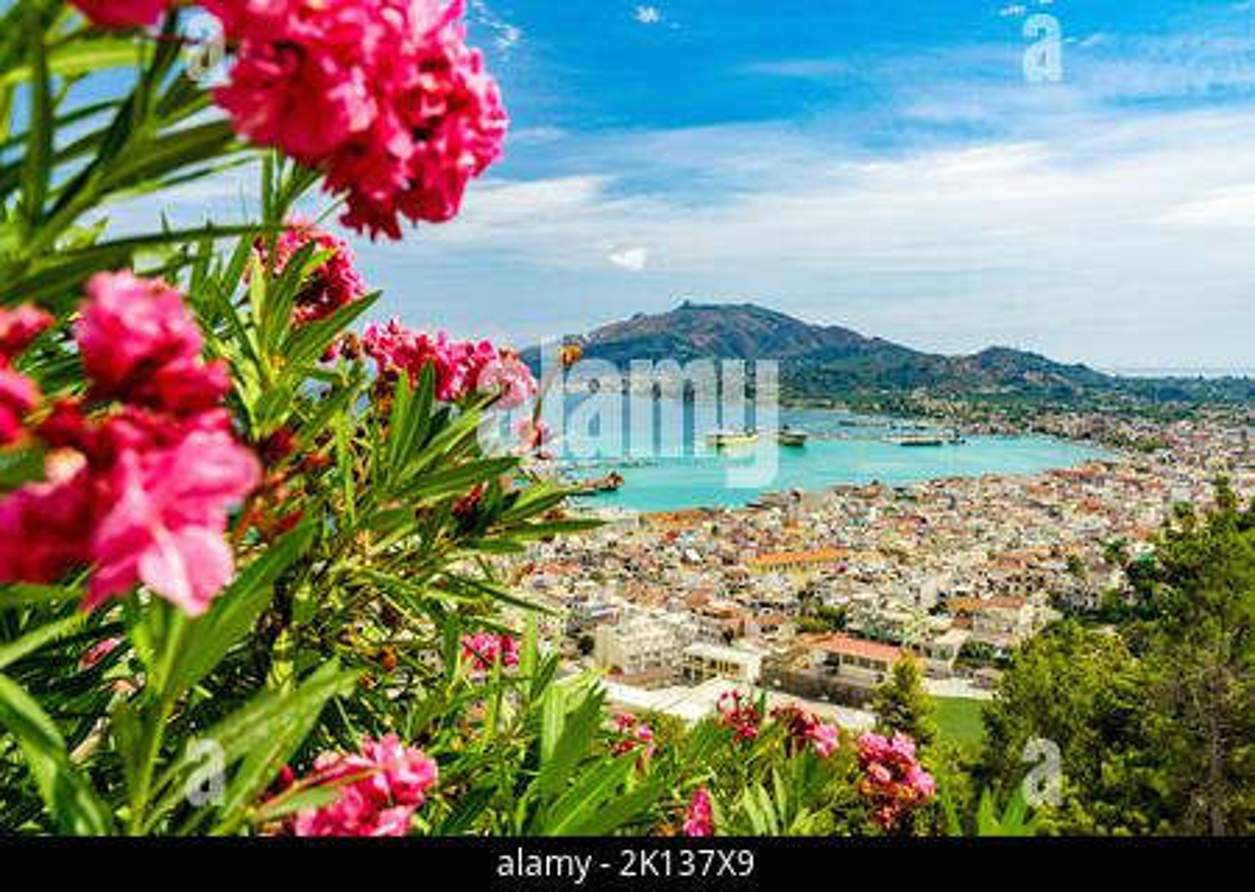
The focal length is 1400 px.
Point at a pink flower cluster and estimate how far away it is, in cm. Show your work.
Position in the image: (450, 363)
Edges: (363, 338), (536, 388)
Size in the image = √((536 − 363)² + (388 − 338)²) = 180 px
Physical size ≈ 14.0 cm
Depth = focal length × physical size / size in the image = 1400 × 14.0 / 180 = 108.9 cm
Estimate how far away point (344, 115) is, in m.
0.886
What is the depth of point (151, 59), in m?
0.889
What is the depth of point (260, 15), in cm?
88.1
